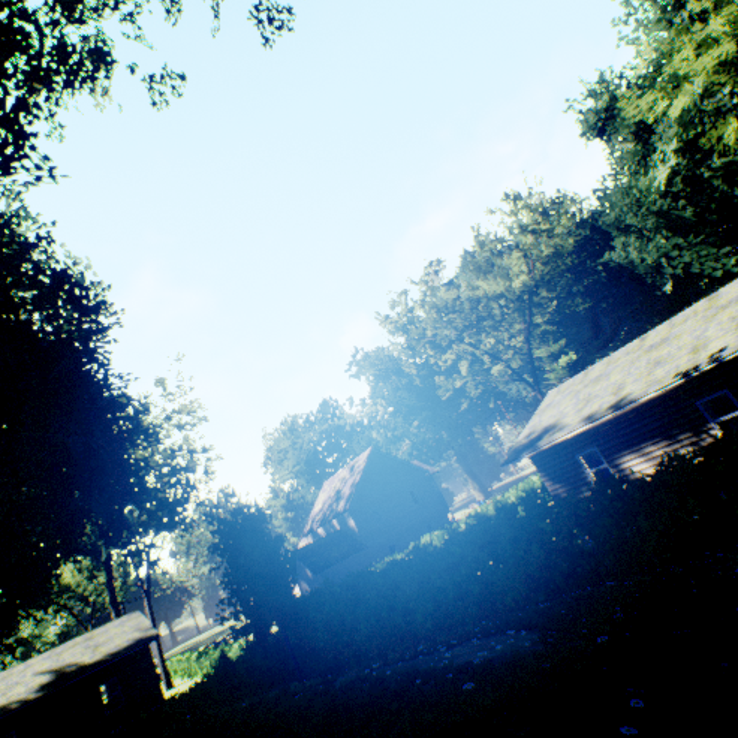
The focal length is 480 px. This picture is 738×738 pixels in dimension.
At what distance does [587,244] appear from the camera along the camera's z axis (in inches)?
2544

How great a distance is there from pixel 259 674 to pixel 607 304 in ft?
236

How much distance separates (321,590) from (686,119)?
169ft

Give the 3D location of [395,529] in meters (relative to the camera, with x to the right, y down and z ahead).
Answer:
(2.39, 14.96, 44.78)

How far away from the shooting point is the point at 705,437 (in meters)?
16.9

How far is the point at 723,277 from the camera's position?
195 feet

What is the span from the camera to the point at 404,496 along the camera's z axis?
47.1m

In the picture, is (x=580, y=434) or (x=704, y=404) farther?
(x=704, y=404)

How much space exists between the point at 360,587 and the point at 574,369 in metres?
52.9

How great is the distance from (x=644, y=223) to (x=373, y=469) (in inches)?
1408

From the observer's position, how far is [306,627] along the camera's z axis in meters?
22.1

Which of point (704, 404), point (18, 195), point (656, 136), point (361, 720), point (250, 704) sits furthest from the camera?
point (656, 136)

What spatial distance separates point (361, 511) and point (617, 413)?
2926 cm

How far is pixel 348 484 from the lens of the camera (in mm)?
46933

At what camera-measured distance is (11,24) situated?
13225mm

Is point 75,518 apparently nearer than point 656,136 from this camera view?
Yes

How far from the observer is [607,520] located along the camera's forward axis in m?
9.97

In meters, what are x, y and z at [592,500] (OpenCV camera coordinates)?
(4.54, 2.72, 10.19)

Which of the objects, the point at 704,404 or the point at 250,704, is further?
the point at 704,404

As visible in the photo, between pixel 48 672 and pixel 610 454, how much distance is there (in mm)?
32145

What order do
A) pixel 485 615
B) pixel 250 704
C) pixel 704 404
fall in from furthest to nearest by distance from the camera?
pixel 704 404 > pixel 485 615 > pixel 250 704

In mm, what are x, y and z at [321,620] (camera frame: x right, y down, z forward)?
(-2060, 10610, 19993)

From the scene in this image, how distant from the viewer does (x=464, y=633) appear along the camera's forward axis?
6.68 meters
